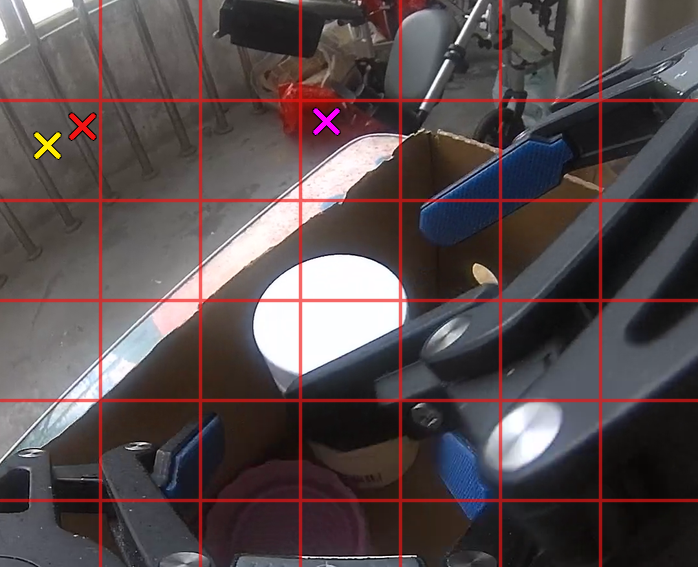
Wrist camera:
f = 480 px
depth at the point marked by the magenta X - 1324 mm
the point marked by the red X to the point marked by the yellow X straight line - 111 mm
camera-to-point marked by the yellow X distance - 1090 mm
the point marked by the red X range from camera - 1132 mm
